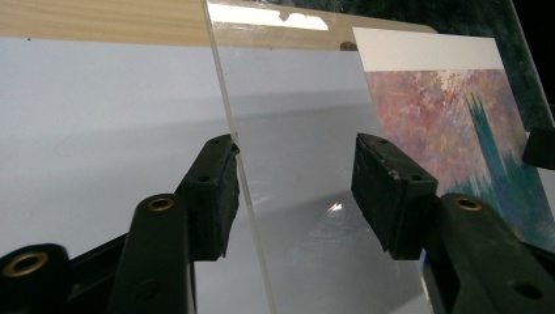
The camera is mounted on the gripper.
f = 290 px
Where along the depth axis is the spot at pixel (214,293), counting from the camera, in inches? Around 6.9 in.
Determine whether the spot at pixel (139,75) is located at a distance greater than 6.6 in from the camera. yes
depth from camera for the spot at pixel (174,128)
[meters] Around 0.216 m.
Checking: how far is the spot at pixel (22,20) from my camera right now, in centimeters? Maybe 23.2 cm.
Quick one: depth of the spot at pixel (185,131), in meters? 0.218 m from the camera.
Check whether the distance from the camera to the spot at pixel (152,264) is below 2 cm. no
